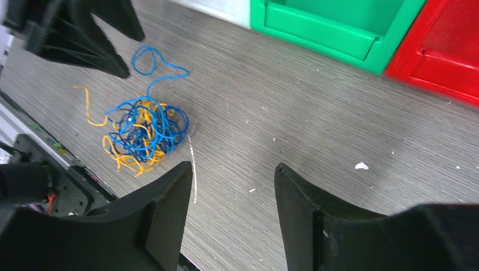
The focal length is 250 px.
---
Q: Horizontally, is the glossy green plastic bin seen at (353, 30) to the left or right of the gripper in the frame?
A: right
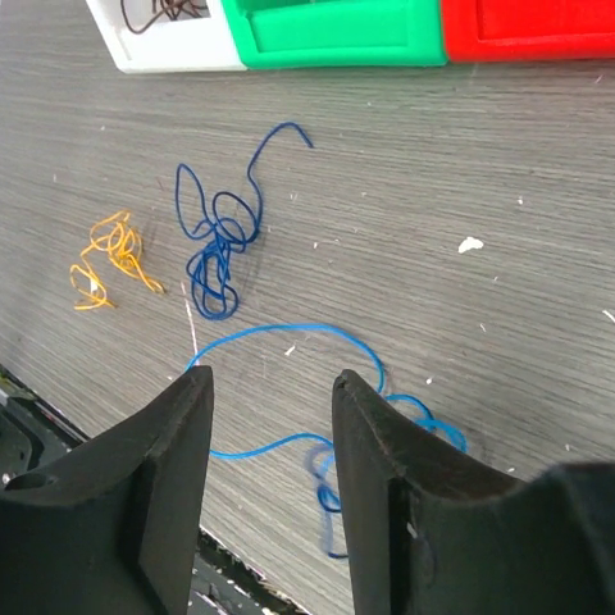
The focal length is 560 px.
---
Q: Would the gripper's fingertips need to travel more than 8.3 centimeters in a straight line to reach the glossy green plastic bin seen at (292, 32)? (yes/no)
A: yes
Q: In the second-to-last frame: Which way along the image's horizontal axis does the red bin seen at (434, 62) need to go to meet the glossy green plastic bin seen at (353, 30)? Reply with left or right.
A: left
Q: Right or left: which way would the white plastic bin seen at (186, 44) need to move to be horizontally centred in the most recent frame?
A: right
